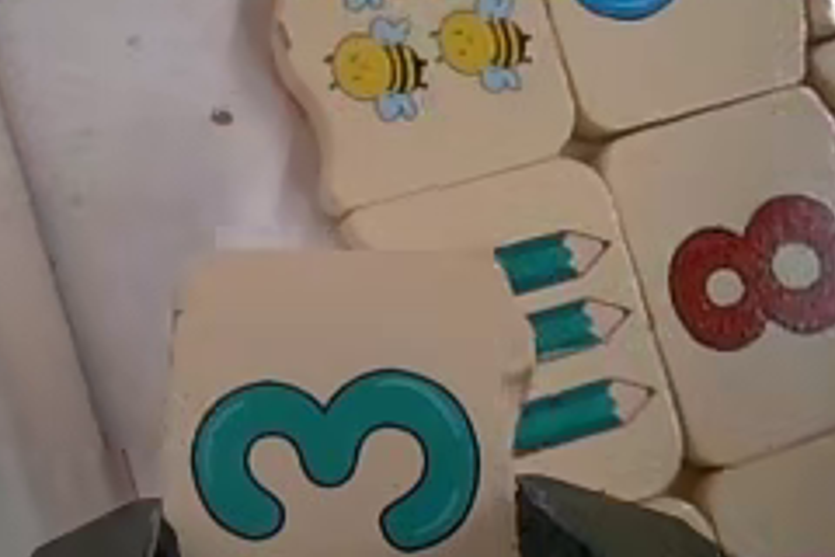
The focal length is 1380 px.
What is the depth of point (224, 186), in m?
0.136
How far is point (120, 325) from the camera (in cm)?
13.3
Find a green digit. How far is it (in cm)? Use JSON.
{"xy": [328, 436], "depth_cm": 9.9}
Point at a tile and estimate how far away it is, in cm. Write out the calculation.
Pixel: (784, 332)
Edge pixels: (713, 113), (811, 432)
Span in the image = √((811 − 713)² + (432 − 113)²) = 334 px
Physical span ≈ 3.5 cm
Distance from the camera = focal length × physical span / span in the image = 1380 × 3.5 / 334 = 14.5 cm
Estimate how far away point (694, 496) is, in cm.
14.0
